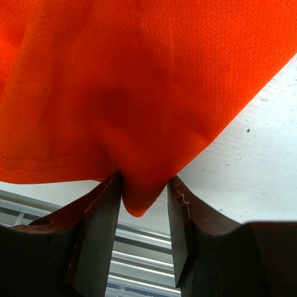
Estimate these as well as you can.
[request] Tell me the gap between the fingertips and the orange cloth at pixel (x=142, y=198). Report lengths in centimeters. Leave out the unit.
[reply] 1.2
